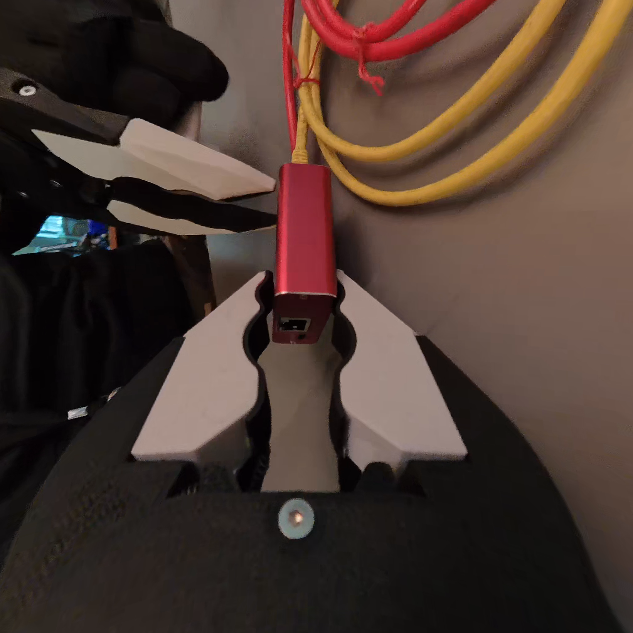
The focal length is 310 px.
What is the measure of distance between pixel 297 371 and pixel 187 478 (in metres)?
0.139

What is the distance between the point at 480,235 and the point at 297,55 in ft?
0.577

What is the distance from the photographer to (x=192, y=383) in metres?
0.077

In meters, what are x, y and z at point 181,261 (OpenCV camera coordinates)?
(-0.175, -0.071, 0.386)

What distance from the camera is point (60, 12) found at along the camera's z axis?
118 millimetres

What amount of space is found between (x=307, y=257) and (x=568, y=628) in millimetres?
101

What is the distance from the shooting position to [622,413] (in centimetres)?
8.5

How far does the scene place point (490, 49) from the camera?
0.104 metres

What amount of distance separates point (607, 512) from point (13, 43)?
26.8 cm

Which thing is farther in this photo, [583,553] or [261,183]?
[261,183]

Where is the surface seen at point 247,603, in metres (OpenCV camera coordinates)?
(-0.009, 0.038, 0.042)

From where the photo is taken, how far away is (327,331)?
0.576 ft

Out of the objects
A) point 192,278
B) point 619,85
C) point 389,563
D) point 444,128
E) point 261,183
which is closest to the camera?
point 389,563

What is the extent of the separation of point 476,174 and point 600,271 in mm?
44

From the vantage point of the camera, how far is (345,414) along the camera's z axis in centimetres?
7.3

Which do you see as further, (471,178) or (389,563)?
(471,178)

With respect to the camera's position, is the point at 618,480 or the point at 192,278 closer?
the point at 618,480

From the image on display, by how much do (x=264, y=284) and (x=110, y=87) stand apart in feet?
0.365

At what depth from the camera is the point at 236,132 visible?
0.869 feet

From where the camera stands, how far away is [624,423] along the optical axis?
0.085m

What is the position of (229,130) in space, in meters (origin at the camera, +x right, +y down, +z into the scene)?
(-0.083, -0.175, 0.279)

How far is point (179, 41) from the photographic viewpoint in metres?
0.126

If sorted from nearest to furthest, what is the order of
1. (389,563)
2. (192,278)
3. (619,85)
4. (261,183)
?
(389,563) → (619,85) → (261,183) → (192,278)
